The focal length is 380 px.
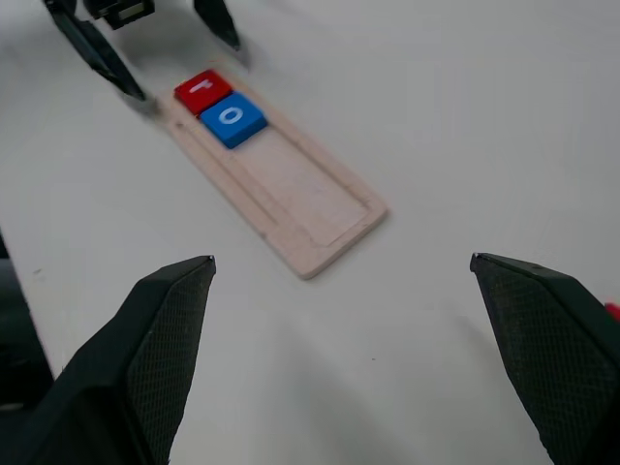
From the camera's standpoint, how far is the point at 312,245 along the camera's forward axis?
0.215 meters

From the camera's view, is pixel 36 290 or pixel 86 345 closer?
pixel 86 345

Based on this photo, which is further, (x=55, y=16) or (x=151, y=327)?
(x=55, y=16)

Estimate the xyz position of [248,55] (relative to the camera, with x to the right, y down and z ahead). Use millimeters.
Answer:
(-44, -139, 298)

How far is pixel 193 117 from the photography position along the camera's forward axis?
0.269 metres

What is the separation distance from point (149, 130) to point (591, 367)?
276 millimetres

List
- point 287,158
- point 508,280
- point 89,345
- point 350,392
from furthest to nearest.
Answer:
point 287,158
point 350,392
point 508,280
point 89,345

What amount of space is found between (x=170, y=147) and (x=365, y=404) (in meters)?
0.200

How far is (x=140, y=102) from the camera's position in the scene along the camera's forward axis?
0.282 metres

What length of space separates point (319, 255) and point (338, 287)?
21 mm

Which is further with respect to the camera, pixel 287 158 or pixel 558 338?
pixel 287 158

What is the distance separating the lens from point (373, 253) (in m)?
0.211

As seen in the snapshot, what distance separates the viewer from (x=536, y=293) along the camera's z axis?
76 mm

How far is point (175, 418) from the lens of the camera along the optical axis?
2.86 inches

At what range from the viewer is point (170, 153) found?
25.7 centimetres

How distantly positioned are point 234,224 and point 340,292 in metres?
0.075

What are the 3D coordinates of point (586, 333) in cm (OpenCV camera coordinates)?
(4.7, 1.7, 6.2)

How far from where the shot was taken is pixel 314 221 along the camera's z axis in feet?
0.729

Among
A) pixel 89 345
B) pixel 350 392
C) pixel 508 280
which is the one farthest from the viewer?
pixel 350 392

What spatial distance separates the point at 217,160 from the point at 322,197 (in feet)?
0.242

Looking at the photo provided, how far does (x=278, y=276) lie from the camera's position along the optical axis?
0.688ft

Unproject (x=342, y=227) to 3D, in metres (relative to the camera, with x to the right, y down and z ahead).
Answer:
(0.021, -0.003, 0.219)
